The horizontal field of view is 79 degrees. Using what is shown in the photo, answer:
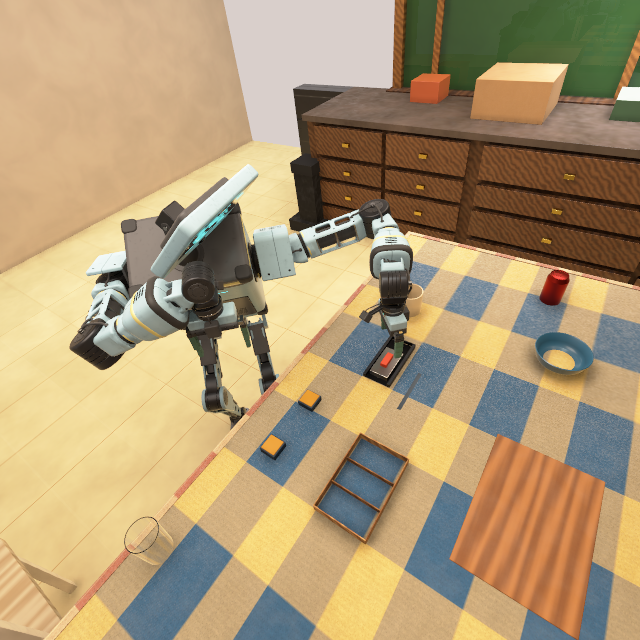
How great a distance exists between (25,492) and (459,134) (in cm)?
292.7

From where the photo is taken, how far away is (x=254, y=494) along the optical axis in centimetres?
94.6

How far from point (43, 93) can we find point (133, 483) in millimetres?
3213

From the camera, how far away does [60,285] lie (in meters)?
3.062

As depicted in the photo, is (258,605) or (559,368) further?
(559,368)

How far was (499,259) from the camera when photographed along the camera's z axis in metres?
1.523

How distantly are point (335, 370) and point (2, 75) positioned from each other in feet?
11.645

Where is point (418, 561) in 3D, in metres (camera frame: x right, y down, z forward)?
(0.208, 0.509, 0.810)

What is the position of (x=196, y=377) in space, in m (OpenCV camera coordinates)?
(-0.717, 0.334, 2.233)

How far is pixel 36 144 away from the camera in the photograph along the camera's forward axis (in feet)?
10.446

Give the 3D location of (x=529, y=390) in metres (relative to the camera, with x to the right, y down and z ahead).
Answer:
(0.589, 0.198, 1.081)

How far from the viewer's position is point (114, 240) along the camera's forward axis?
350.5 cm

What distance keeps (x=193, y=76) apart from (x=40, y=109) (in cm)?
162.3

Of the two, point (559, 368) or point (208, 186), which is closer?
point (559, 368)

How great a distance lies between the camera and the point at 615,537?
80.7 cm

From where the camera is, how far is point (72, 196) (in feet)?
11.604

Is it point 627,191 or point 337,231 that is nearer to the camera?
point 337,231

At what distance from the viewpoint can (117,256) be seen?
117.5 cm

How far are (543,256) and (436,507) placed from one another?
2039mm

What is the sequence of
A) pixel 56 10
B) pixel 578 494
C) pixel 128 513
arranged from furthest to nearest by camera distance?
pixel 56 10 > pixel 128 513 > pixel 578 494

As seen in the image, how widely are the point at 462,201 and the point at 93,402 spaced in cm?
254.4

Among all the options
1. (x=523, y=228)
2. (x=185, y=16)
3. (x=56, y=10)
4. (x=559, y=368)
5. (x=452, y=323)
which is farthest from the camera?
(x=185, y=16)

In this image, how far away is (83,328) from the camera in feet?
2.899
